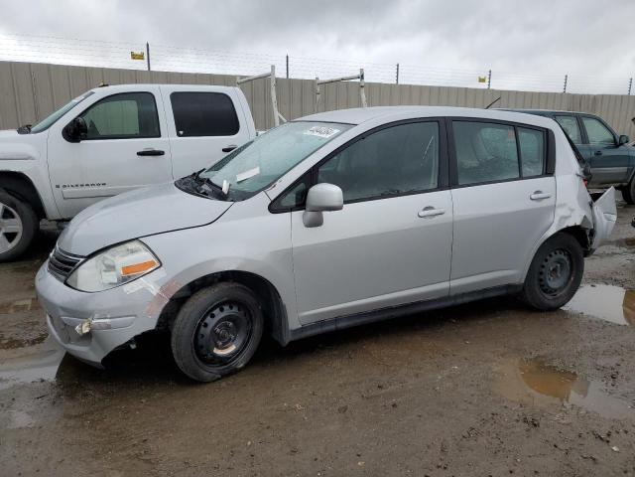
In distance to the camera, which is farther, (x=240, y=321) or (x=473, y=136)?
(x=473, y=136)

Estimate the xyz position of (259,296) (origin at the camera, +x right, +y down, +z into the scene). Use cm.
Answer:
(-38, 38, 342)

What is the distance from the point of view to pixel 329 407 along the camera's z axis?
10.0 ft

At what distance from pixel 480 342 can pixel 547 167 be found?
1587mm

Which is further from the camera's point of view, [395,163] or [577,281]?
[577,281]

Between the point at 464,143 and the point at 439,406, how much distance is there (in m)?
2.00

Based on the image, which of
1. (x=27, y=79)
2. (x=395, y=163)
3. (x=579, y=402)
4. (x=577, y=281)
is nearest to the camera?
(x=579, y=402)

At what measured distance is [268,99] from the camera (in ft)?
43.1

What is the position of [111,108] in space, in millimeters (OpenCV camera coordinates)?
(-2452, -1542, 6184)

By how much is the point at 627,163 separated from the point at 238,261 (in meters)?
10.1

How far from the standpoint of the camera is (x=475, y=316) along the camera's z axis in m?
4.53

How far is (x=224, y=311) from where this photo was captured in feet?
10.6

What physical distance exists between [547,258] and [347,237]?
204 centimetres

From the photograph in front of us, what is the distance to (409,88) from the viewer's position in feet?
51.2

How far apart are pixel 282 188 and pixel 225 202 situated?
373mm

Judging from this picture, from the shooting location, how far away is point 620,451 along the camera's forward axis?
2.69 meters

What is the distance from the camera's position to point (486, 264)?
161 inches

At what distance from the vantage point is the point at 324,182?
3.44 metres

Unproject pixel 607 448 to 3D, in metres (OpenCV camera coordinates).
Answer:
(1.52, 1.10, 2.71)

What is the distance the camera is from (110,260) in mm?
3004

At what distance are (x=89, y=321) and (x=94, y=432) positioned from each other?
0.60 metres

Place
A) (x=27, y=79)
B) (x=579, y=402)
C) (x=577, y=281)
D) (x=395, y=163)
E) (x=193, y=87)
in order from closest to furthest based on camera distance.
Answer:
(x=579, y=402) → (x=395, y=163) → (x=577, y=281) → (x=193, y=87) → (x=27, y=79)
